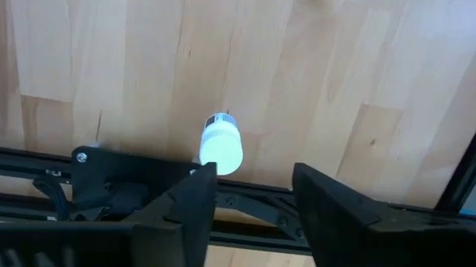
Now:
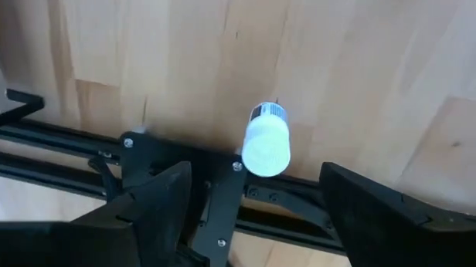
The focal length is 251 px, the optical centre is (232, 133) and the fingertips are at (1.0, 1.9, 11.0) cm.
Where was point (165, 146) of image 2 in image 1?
[121, 158]
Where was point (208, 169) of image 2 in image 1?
[164, 180]
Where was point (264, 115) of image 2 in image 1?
[218, 122]
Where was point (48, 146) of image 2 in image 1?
out of view
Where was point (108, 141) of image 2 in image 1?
[57, 159]
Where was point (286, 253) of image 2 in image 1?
[245, 259]
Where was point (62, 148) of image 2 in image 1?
[2, 170]
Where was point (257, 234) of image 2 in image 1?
[217, 242]
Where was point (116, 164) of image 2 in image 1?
[66, 183]
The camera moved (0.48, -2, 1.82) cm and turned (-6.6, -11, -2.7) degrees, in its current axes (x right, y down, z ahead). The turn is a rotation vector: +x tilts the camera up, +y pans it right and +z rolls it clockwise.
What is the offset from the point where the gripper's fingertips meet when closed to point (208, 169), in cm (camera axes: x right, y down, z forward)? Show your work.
Match in image 1: (164, 180)
Lens distortion: small
With the camera's turn undone = (164, 180) rotated by (6.6, 11, 2.7) degrees = (213, 147)
Disparity in y = 147 - 169 = -22 px
Pixels from centre = 147 - 133 = 14 px
Depth = (focal length × move down - pixels from centre × move ahead) / disparity = (251 × (-2) - 14 × 1.82) / (-22) = (-502 - 25.48) / (-22) = -527.48 / (-22) = 24.0 cm
Right of the camera = (x - centre x) × depth / focal length = (208 - 232) × 24.0 / 251 = -2.3 cm
Down from the camera = (y - centre y) × depth / focal length = (169 - 133) × 24.0 / 251 = 3.4 cm
From the fingertips = (right, down, depth) - fingertips = (-2.3, 3.4, 24.0) - (1.0, 1.9, 11.0) = (-3.3, 1.5, 13.0) cm
Would closing now pinch that exact spot? no
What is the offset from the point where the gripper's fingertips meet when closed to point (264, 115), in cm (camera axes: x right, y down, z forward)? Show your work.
Match in image 1: (218, 122)
Lens distortion: small
With the camera's turn undone = (218, 122) rotated by (6.6, 11, 2.7) degrees = (268, 93)
Disparity in y = 93 - 115 = -22 px
Pixels from centre = 93 - 133 = -40 px
Depth = (focal length × move down - pixels from centre × move ahead) / disparity = (251 × (-2) - (-40) × 1.82) / (-22) = (-502 - (-72.8)) / (-22) = -429.2 / (-22) = 19.5 cm
Right of the camera = (x - centre x) × depth / focal length = (264 - 232) × 19.5 / 251 = 2.5 cm
Down from the camera = (y - centre y) × depth / focal length = (115 - 133) × 19.5 / 251 = -1.4 cm
From the fingertips = (right, down, depth) - fingertips = (2.5, -1.4, 19.5) - (1.0, 1.9, 11.0) = (1.5, -3.3, 8.5) cm
Would closing now pinch that exact spot? no
